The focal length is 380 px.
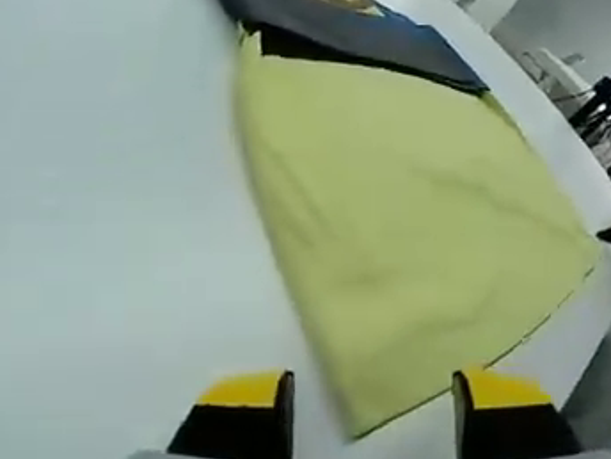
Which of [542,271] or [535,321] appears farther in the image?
[542,271]

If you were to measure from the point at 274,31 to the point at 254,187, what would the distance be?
144mm

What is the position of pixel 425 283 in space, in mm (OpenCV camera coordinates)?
(61, 28, 184)

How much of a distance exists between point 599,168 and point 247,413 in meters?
0.80

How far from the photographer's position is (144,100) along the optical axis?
0.17m

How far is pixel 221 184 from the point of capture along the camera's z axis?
16.7cm

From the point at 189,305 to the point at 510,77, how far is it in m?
0.69

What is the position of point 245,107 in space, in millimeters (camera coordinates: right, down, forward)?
(-34, -66, 198)

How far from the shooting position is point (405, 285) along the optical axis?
17.8 centimetres

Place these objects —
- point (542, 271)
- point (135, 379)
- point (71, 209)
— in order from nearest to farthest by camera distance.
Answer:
point (135, 379) → point (71, 209) → point (542, 271)

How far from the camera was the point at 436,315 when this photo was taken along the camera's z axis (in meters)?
0.17

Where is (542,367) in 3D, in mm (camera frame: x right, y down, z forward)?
(142, 88, 186)

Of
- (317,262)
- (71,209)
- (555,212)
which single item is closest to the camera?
(71,209)

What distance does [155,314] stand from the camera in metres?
0.12

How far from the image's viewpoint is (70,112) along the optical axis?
0.488 ft

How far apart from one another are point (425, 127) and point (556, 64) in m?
2.16

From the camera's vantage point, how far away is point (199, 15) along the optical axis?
241 millimetres

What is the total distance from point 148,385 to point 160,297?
1.26 inches

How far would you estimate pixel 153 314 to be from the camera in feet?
0.40

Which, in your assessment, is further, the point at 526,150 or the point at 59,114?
the point at 526,150

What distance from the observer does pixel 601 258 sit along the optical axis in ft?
1.05

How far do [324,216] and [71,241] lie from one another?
0.12 meters
